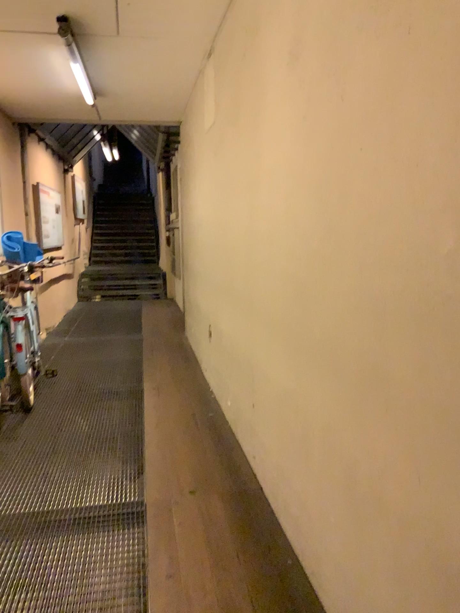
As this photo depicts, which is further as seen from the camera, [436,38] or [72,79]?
[72,79]

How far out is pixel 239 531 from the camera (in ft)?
7.39

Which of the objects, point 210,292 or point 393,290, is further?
point 210,292

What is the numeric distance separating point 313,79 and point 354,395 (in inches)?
40.7

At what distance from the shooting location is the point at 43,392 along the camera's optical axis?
445 centimetres

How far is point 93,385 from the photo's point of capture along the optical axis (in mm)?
4527

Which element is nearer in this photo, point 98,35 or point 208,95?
point 98,35

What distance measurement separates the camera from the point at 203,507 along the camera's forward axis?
8.09ft

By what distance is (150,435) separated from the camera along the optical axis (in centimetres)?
339

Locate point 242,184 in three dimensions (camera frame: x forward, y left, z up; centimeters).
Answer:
(282, -7, 64)

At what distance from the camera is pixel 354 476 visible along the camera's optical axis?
1.47m

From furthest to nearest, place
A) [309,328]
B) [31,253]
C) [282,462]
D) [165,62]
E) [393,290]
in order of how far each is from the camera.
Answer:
[31,253], [165,62], [282,462], [309,328], [393,290]

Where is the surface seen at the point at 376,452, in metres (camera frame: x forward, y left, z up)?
(1.33, -0.38, -0.40)

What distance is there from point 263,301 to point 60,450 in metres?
1.76

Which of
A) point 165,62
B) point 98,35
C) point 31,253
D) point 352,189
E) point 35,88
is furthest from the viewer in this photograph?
point 31,253

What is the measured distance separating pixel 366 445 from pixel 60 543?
1.53 meters

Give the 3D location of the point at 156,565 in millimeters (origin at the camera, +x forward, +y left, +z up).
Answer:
(2051, 295, -1069)

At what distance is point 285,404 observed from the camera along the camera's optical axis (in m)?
2.09

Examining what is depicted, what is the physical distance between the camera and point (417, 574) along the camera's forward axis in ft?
3.76

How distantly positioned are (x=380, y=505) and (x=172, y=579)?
3.45 ft

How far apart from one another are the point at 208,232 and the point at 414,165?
115 inches

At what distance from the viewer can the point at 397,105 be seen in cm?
117

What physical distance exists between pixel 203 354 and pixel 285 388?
8.12 ft
